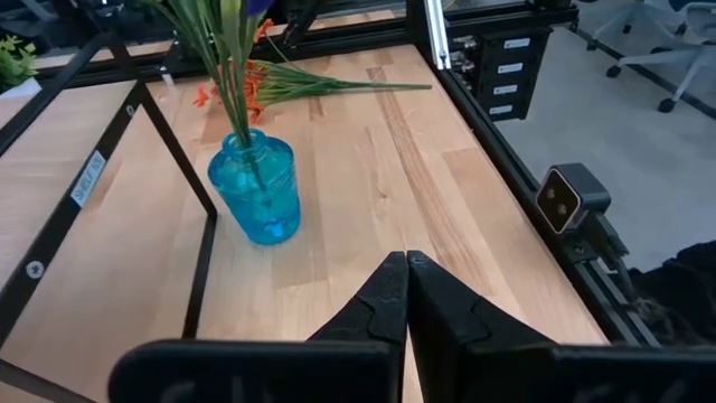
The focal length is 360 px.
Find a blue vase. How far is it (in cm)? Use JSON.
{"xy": [252, 172], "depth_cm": 28.5}
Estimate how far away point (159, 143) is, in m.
0.47
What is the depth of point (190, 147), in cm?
45.9
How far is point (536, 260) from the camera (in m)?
0.31
